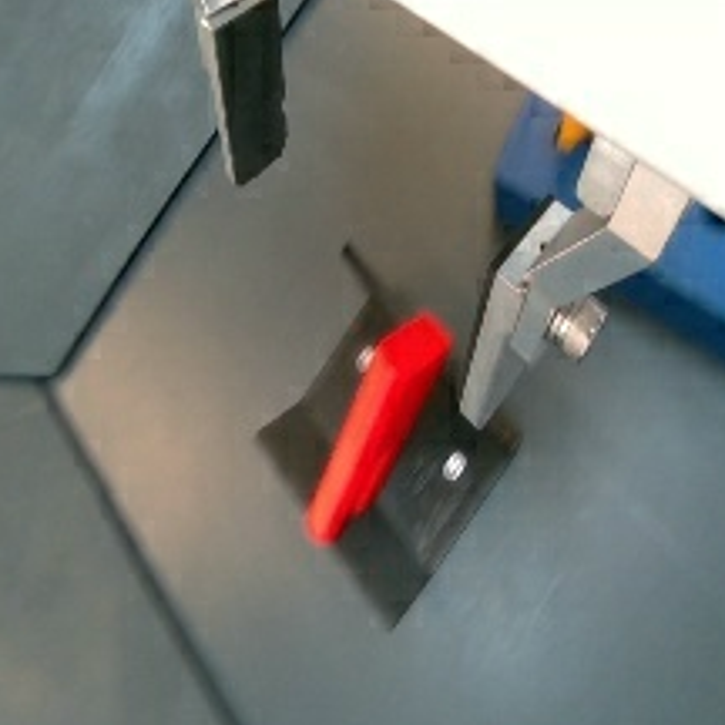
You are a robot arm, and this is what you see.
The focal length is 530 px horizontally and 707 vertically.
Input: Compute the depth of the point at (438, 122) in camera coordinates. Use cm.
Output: 36.5
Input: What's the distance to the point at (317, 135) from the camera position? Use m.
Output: 0.386
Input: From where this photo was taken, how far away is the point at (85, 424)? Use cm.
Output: 40.3
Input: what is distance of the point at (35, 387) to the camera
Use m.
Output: 0.412
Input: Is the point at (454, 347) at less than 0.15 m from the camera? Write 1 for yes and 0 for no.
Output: 0
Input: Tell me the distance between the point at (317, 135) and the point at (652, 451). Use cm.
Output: 27.0
